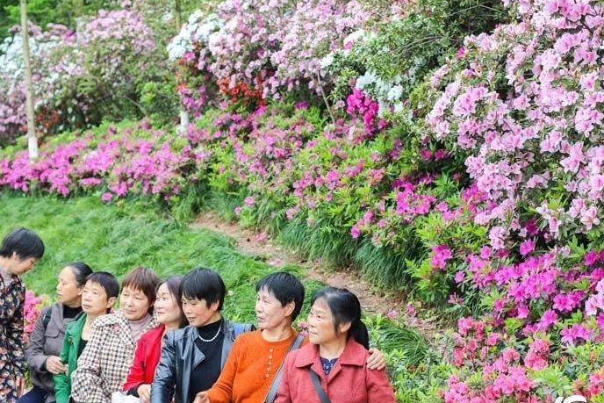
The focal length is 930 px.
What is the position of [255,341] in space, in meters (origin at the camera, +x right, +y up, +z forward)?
(-0.22, -0.67, 4.46)

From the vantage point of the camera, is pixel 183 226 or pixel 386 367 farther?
pixel 183 226

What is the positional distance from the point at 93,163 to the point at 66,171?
560 mm

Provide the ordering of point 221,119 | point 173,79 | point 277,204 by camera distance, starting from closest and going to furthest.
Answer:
point 277,204, point 221,119, point 173,79

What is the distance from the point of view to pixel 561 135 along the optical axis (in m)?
4.90

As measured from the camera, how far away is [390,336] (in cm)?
566

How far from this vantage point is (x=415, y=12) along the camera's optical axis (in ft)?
21.4

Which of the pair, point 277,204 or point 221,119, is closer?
point 277,204

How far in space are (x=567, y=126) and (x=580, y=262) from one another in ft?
2.56

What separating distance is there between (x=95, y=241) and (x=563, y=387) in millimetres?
6347

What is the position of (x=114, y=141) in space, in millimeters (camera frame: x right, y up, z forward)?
(-2298, 732, 11413)

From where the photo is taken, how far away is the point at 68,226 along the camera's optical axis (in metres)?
10.0

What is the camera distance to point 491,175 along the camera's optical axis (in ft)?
17.6

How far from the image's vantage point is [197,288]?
15.0ft

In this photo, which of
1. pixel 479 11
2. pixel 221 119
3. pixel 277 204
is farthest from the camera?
pixel 221 119

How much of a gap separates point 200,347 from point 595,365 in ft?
6.15

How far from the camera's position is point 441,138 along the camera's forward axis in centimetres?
583

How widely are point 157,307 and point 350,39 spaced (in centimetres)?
316

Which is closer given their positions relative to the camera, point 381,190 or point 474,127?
point 474,127

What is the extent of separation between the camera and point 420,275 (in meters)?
5.90

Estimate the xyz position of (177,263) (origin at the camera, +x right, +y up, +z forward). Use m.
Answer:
(-1.06, -0.53, 7.97)

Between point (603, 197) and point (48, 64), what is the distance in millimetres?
11374

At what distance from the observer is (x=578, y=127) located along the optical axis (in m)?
4.65
